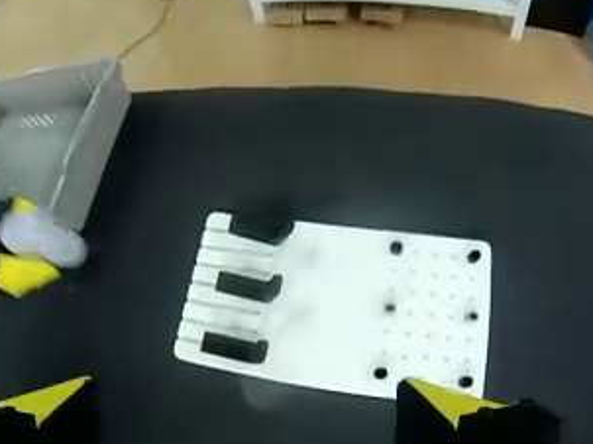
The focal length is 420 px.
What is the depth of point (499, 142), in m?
0.413
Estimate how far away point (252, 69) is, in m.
1.581
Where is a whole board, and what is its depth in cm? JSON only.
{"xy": [427, 315], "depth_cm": 35.9}
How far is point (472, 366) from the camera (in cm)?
33.1
